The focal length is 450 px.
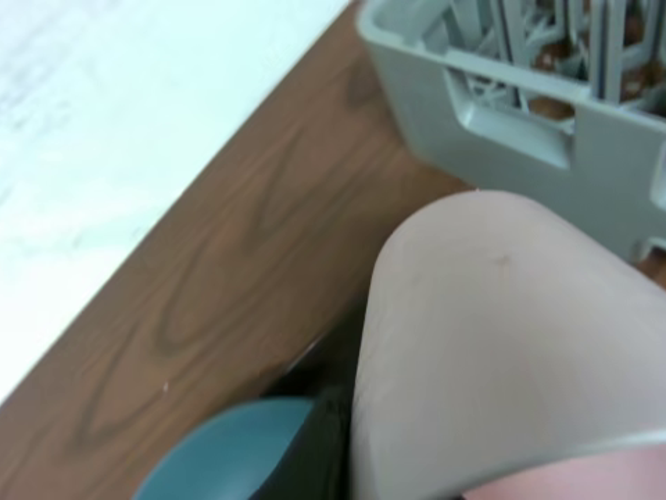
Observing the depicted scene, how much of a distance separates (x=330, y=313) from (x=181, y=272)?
145mm

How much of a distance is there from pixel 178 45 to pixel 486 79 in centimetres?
23.9

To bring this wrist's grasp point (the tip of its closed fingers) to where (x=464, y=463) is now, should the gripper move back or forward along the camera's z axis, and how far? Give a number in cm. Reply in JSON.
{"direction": "back", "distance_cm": 4.3}

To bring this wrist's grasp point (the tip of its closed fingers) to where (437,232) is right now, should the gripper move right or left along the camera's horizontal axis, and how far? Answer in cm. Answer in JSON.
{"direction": "right", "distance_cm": 2.2}

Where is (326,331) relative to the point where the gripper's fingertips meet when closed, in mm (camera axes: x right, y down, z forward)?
(-7, 15, 177)

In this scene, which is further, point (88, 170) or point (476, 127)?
point (88, 170)

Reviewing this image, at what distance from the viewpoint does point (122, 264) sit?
40.1cm

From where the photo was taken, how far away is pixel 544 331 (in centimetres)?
6.5

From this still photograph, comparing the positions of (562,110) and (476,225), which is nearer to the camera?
(476,225)

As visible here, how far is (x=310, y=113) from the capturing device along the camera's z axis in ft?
1.230

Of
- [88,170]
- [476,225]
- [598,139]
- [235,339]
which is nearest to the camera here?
[476,225]

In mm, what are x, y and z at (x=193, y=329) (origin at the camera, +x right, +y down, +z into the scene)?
(-101, 58, 331)

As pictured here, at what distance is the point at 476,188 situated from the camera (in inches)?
10.78

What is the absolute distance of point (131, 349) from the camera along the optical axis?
0.351 metres

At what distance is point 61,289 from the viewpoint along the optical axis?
38.5 centimetres

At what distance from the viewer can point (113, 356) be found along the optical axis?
14.09 inches

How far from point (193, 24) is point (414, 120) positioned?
0.649 feet

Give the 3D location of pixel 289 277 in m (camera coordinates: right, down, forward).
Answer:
(-0.030, 0.019, 0.312)

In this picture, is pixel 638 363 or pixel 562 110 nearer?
pixel 638 363

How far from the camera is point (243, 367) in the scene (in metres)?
0.297

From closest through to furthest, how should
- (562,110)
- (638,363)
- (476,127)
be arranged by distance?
(638,363)
(476,127)
(562,110)

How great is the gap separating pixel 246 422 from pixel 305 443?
17.0 centimetres

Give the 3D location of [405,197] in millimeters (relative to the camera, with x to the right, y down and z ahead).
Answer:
(48, -34, 296)

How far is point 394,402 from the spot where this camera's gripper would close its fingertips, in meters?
0.030

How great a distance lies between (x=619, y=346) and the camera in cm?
6.0

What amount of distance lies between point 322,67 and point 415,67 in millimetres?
201

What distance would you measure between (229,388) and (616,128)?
0.256 meters
